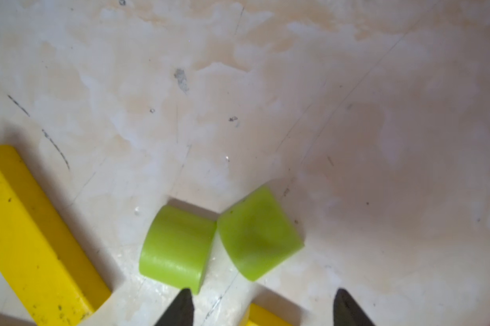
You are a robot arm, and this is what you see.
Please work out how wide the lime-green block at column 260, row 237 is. about 3.2 cm
